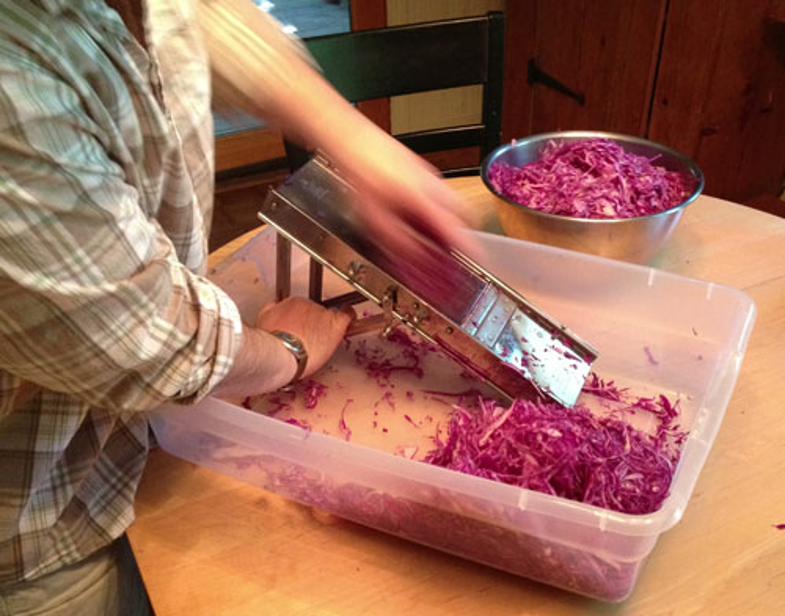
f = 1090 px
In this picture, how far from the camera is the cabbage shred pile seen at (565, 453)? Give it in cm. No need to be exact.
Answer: 99 centimetres
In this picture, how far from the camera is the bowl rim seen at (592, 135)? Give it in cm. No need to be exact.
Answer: 137 centimetres
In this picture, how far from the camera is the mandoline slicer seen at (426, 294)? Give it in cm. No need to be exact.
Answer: 106 centimetres
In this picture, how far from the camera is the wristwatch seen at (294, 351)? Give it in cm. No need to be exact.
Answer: 110 centimetres
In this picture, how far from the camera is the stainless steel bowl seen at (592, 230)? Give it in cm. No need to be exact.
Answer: 120 centimetres
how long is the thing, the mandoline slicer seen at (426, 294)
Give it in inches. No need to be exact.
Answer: 14 inches
